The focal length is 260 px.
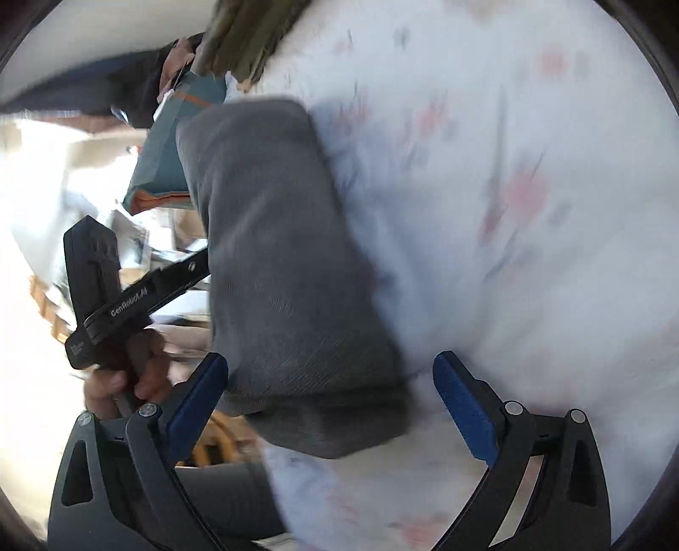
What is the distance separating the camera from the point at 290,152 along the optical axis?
0.149m

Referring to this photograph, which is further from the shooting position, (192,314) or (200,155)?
(192,314)

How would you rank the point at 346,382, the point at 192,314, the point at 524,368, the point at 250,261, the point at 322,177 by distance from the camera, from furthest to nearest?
the point at 192,314
the point at 322,177
the point at 250,261
the point at 346,382
the point at 524,368

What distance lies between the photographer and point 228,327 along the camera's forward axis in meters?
0.124

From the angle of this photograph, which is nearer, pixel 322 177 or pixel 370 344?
pixel 370 344

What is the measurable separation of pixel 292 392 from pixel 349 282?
54 millimetres

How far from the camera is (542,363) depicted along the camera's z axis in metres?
0.062

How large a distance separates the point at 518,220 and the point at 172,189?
0.511m

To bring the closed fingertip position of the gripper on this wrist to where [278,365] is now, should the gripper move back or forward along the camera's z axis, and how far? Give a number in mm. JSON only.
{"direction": "back", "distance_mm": 26}

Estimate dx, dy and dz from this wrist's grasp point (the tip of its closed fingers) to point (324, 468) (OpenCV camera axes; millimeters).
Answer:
(-5, 96, 22)

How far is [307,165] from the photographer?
0.147 metres

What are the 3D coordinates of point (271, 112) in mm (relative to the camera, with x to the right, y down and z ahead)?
(-42, -123, 158)

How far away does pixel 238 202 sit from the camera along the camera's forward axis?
13.5 cm

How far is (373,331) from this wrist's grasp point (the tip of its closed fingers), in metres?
0.030

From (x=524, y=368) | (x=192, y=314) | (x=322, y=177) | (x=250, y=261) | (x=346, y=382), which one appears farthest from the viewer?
(x=192, y=314)

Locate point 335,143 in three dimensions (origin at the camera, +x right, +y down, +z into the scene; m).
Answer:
(0.004, -0.096, 0.163)

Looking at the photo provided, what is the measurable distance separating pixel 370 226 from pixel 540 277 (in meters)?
0.087

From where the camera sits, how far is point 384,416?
4.12 inches

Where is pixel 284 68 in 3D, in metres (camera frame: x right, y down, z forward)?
(-0.057, -0.275, 0.250)

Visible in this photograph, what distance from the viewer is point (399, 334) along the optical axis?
0.378 ft

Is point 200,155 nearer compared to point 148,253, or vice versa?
point 200,155

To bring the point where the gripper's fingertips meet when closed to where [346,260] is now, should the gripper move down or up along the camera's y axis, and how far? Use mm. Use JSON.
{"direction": "up", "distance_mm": 47}

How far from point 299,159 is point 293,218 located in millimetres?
49

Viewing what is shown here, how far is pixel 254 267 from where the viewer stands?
0.121 meters

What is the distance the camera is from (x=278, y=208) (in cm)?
12.8

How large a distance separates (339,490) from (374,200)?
184 mm

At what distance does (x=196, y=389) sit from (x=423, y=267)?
4.01 inches
